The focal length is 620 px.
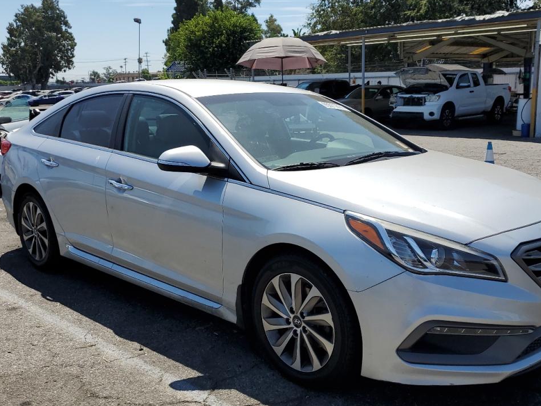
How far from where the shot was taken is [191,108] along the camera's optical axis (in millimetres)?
4072

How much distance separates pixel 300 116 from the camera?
4337mm

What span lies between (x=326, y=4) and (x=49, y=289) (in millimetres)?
47094

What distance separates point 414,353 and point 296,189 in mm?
1053

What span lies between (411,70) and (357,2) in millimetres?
27650

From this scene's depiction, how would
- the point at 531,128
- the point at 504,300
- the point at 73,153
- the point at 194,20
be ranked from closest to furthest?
the point at 504,300
the point at 73,153
the point at 531,128
the point at 194,20

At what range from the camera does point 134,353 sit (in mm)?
3874

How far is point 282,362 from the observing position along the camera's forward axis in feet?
11.1

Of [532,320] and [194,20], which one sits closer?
[532,320]

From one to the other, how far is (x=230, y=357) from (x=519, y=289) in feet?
5.81

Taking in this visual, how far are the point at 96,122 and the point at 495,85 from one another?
20162 mm

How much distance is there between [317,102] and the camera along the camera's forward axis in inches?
184

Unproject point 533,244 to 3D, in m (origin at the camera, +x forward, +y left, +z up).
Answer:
(2.93, -1.27, -0.20)

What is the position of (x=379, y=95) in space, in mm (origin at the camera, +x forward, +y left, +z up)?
(22095, -3901, 3843)

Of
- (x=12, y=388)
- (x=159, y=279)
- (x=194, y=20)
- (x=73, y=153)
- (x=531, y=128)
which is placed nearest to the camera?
(x=12, y=388)

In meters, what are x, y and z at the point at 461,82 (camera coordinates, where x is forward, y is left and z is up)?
(20.38, -6.34, 3.98)

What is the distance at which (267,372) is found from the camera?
3536 millimetres

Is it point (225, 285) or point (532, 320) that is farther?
point (225, 285)

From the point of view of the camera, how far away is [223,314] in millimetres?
3696

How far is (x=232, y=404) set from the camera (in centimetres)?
320

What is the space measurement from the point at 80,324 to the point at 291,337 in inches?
69.6

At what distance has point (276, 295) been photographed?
3349mm

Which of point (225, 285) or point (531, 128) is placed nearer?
point (225, 285)
